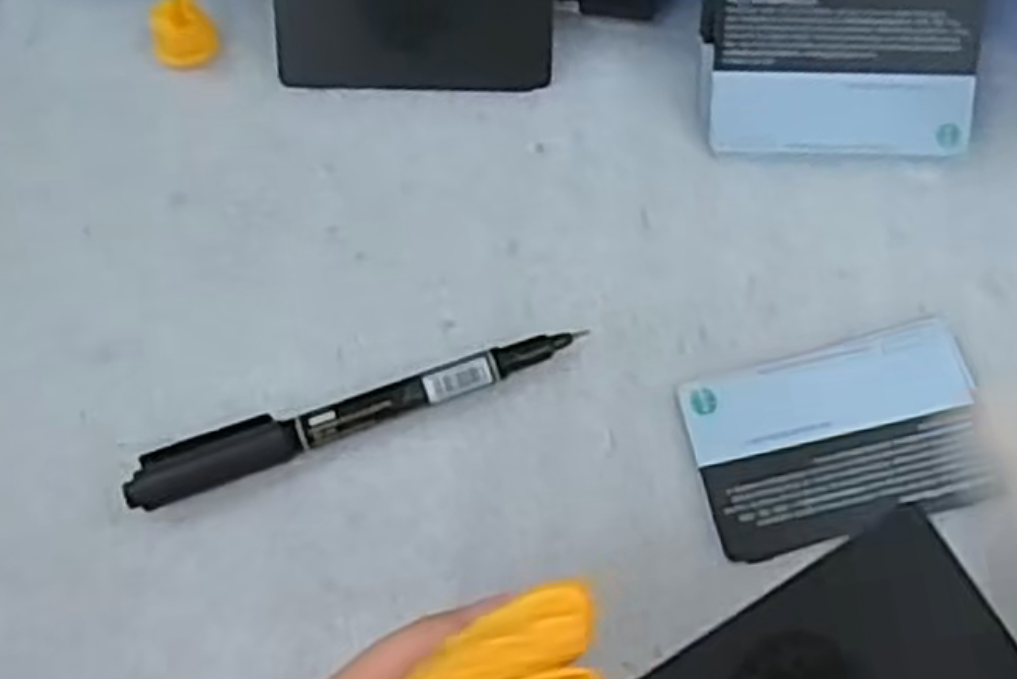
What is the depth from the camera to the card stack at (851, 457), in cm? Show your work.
Opposite edges: (699, 477), (974, 403)
Real size across the view ≈ 8.3 cm
Size in the image = sqrt((974 - 699)^2 + (477 - 403)^2) = 285 px
Focal length ≈ 1130 px
Depth = focal length * real size / size in the image = 1130 * 8.3 / 285 = 32.9 cm
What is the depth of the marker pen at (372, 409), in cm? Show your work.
Opposite edges: (123, 493), (585, 333)
Real size across the view ≈ 13.9 cm
Size in the image = sqrt((585 - 123)^2 + (493 - 333)^2) = 489 px
Depth = focal length * real size / size in the image = 1130 * 13.9 / 489 = 32.1 cm
